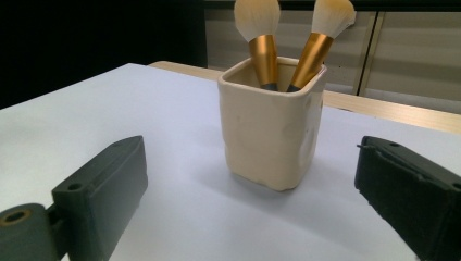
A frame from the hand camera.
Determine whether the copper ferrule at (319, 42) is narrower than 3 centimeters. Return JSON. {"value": true}
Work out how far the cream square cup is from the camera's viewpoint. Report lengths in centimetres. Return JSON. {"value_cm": 18.7}
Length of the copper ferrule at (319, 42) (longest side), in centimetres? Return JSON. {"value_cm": 4.5}
